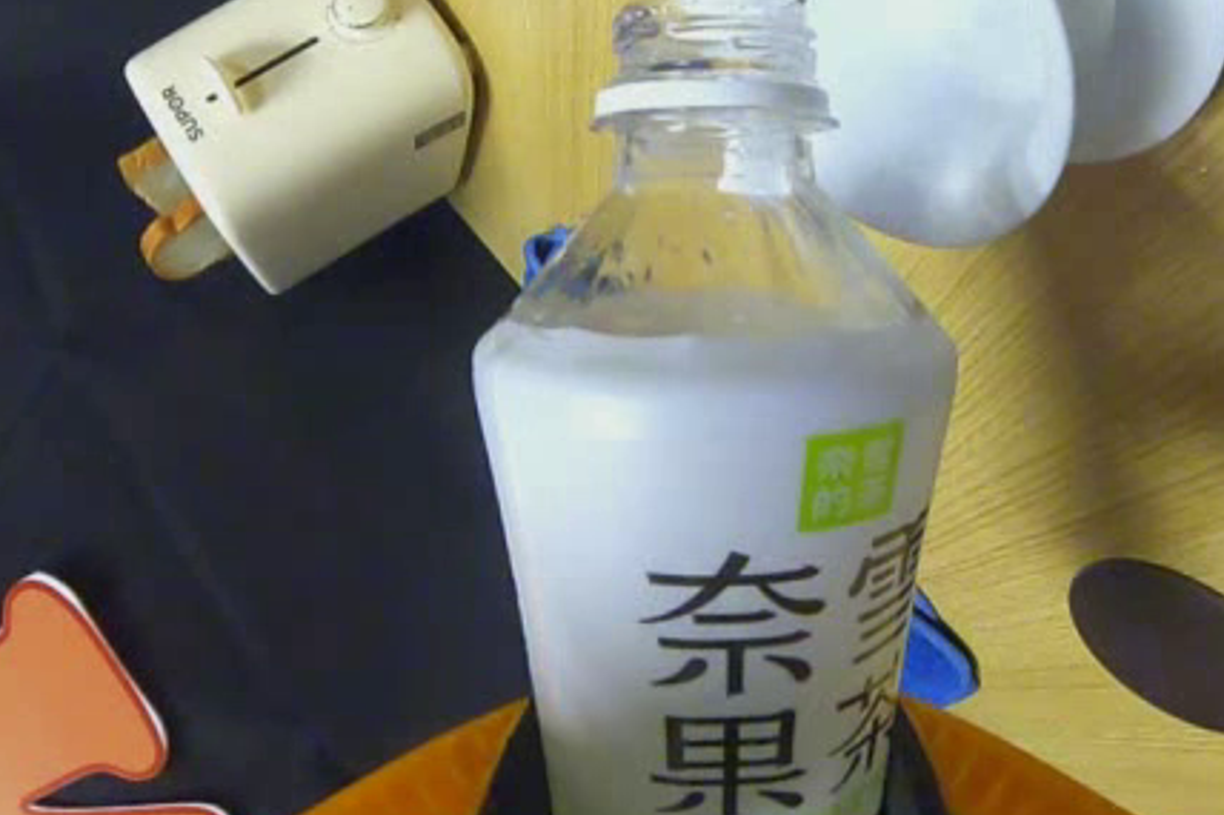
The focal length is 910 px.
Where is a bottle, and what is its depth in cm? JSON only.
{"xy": [710, 364], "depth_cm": 8.6}
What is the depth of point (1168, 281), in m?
0.158
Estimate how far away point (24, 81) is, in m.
0.524
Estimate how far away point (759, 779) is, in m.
0.097
